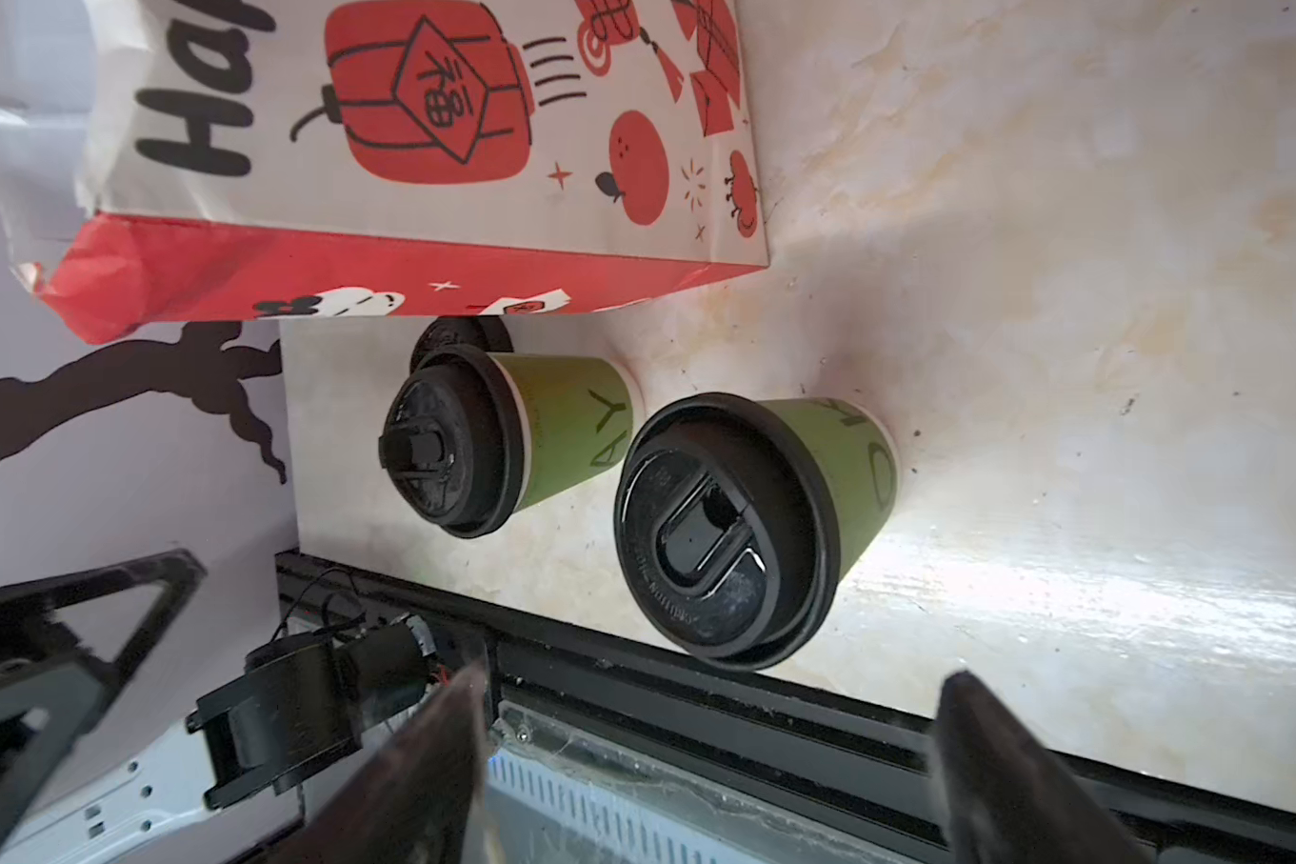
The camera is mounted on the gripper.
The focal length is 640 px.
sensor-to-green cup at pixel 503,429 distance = 30 cm
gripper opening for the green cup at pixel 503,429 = 8 cm
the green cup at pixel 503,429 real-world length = 12 cm
